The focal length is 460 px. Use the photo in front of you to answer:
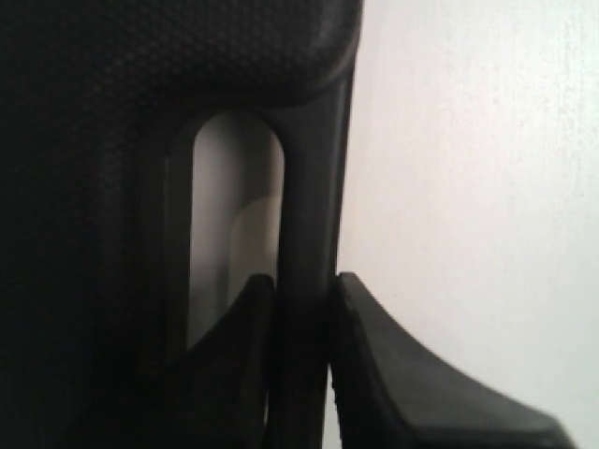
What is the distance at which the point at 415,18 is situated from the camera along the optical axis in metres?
0.128

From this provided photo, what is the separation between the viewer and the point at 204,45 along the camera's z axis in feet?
0.254

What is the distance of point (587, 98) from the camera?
0.437 feet

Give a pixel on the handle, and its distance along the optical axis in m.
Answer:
[309, 187], 0.097 m

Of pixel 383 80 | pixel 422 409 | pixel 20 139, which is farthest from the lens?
pixel 383 80

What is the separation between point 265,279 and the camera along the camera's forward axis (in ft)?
0.358

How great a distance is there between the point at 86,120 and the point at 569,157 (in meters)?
0.129

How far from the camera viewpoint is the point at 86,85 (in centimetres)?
7.9

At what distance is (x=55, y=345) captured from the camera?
0.091 m

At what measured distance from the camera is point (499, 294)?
5.74 inches

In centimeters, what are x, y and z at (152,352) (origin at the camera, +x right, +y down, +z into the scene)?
(-3.1, 3.2, 9.9)

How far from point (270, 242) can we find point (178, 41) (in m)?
0.074

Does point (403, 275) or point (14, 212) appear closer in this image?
point (14, 212)

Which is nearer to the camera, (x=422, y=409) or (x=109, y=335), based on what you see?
(x=422, y=409)

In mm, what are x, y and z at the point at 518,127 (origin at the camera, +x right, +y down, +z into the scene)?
(64, -22, 135)

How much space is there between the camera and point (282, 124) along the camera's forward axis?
0.095 m

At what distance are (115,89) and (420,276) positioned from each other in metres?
0.104

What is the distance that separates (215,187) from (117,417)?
3.38 inches
